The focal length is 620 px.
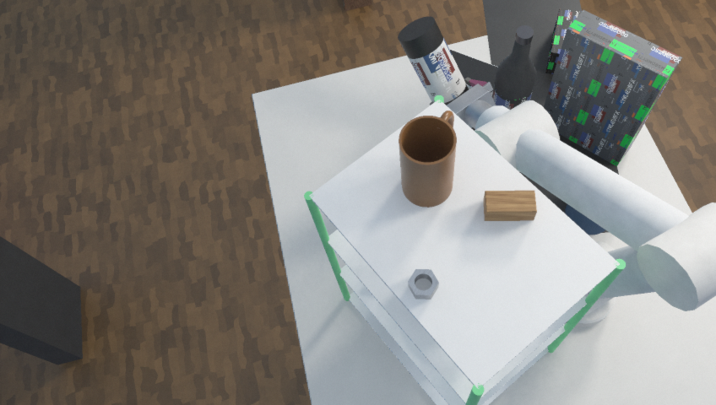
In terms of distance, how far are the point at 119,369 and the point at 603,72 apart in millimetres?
1820

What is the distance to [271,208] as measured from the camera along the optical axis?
7.746 feet

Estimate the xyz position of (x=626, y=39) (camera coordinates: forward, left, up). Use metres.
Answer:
(1.070, -0.463, 0.281)

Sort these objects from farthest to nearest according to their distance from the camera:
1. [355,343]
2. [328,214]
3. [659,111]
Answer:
1. [659,111]
2. [355,343]
3. [328,214]

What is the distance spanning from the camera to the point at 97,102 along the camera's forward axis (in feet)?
8.745

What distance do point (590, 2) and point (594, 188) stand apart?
207.0cm

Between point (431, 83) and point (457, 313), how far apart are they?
58.6 centimetres

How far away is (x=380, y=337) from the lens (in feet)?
3.881

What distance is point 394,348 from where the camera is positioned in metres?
1.171

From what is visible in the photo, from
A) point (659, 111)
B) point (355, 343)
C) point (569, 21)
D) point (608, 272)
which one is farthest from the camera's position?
point (659, 111)

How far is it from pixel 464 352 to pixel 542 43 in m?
0.968

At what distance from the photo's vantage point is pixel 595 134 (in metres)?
1.263

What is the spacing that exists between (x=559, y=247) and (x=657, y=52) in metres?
0.500

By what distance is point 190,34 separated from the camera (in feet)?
9.135

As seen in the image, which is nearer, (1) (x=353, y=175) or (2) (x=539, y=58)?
(1) (x=353, y=175)

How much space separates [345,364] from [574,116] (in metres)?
0.673

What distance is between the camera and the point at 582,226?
1217 mm

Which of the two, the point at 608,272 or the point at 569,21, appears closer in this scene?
the point at 608,272

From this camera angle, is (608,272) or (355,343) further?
(355,343)

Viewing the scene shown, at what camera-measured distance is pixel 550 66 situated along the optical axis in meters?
1.390

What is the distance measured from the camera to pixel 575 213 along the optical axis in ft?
3.949

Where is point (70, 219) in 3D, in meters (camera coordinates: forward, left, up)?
(2.425, 1.121, -0.067)

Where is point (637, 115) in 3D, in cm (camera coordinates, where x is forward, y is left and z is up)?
(114.1, -51.2, 16.0)
